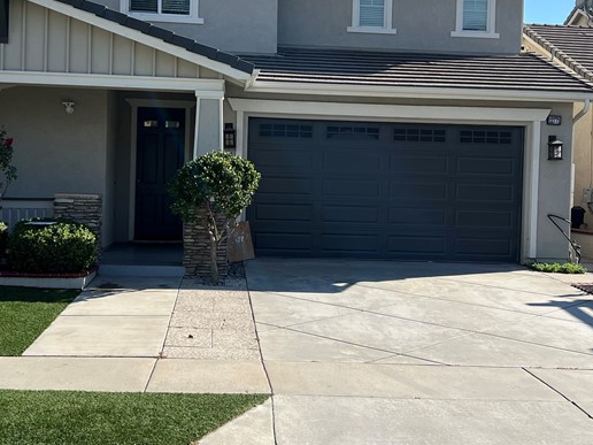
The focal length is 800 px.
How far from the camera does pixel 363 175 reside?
578 inches

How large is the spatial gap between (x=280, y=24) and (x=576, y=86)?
18.9ft

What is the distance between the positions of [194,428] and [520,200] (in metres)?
10.7

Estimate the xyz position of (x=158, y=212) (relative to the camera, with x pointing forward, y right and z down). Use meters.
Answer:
(15.58, -2.71, -0.21)

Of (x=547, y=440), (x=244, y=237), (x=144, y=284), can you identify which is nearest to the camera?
(x=547, y=440)

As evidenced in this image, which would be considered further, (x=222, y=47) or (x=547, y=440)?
(x=222, y=47)

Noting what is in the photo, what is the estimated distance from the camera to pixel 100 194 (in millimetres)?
13216

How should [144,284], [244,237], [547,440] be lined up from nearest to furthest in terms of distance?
1. [547,440]
2. [144,284]
3. [244,237]

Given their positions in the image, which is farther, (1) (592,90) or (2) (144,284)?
(1) (592,90)

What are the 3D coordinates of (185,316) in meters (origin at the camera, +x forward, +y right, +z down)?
(9.65, -1.33, 1.13)

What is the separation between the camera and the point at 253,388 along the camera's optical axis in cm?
694

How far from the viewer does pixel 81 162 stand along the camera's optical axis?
13743 mm

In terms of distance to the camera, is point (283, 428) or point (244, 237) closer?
point (283, 428)

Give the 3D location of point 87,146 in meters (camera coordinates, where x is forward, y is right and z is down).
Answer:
(13.72, -3.60, -1.32)

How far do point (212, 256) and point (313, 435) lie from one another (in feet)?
20.1

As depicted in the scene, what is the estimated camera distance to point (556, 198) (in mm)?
14874

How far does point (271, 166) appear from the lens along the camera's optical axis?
1450cm

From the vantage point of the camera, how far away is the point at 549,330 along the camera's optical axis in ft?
31.8

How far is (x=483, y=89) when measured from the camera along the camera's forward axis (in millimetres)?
14047

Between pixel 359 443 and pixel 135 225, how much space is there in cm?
1053

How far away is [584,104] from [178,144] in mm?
7841

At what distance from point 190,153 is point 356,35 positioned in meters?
4.14

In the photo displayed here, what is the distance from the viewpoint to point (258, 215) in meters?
14.6
